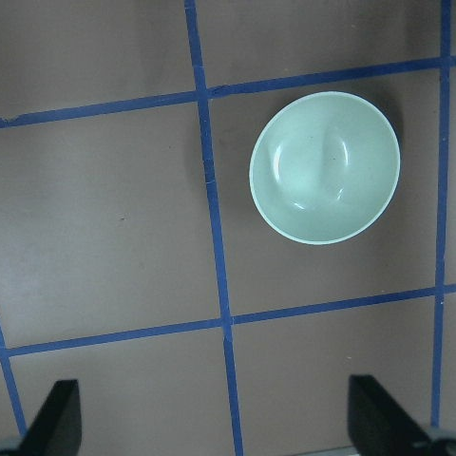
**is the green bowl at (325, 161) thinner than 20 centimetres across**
Yes.

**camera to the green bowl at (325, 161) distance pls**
Approx. 43.8 centimetres.

